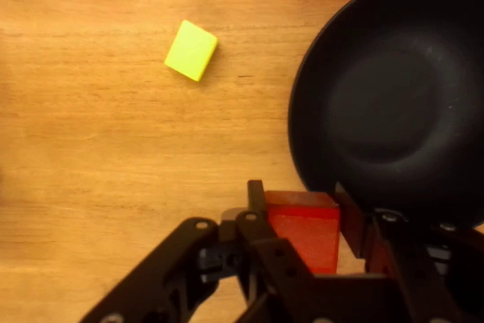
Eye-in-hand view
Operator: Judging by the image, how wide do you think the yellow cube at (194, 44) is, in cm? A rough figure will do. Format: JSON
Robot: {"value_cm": 3}
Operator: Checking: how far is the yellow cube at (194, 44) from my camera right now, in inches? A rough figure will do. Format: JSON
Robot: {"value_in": 9}
